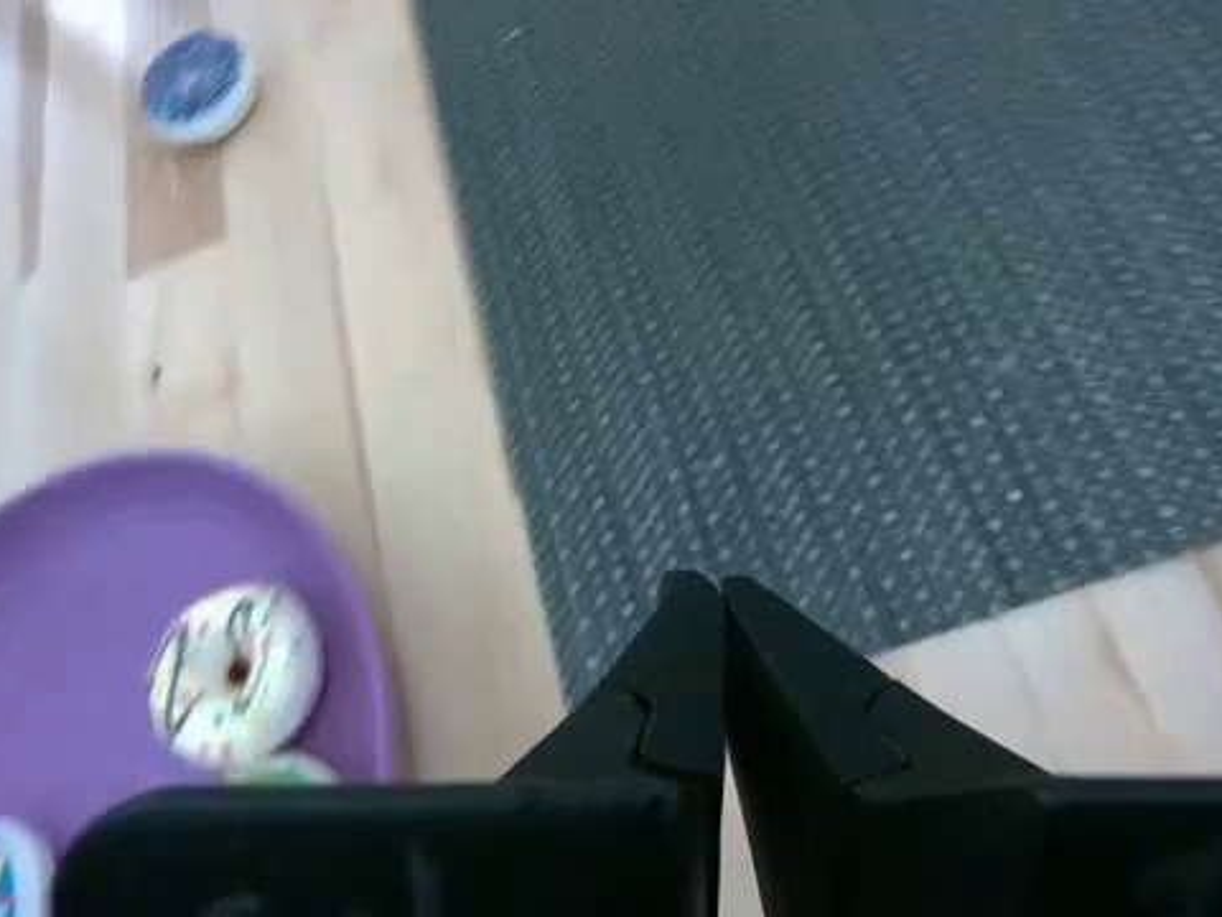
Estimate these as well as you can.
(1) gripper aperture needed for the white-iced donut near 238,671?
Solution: Close to 46 mm.
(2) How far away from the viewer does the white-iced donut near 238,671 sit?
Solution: 216 mm or so.
